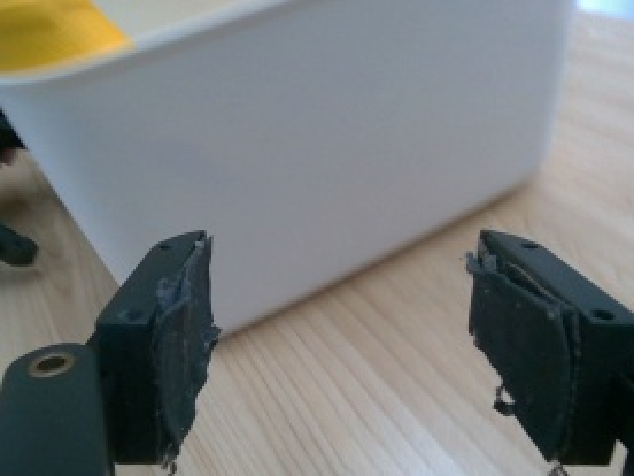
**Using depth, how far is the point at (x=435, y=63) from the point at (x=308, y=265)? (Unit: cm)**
10.5

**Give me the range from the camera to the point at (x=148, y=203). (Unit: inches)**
7.2

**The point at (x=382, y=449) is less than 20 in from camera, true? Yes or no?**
yes

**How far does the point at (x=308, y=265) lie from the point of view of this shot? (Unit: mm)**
239

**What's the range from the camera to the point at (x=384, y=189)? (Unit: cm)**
23.5

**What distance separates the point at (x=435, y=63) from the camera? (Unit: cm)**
20.8

